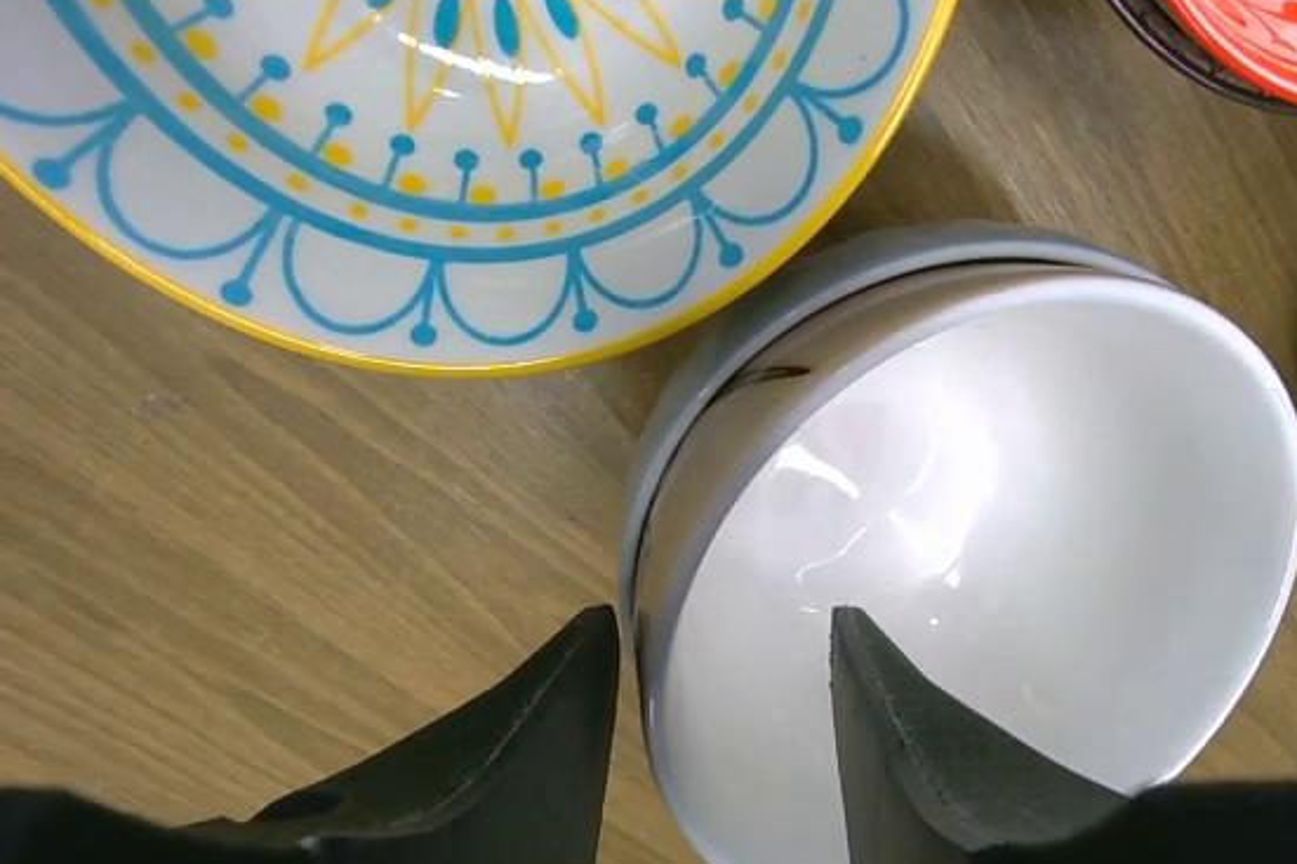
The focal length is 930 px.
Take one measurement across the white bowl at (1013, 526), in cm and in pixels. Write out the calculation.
Actual size ≈ 10.6 cm
Edge pixels: (636, 669), (1286, 392)
Size in pixels = √((1286 − 636)² + (669 − 392)²) = 707 px
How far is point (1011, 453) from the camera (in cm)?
18.7
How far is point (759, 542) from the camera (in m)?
0.191
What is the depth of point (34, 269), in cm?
17.5
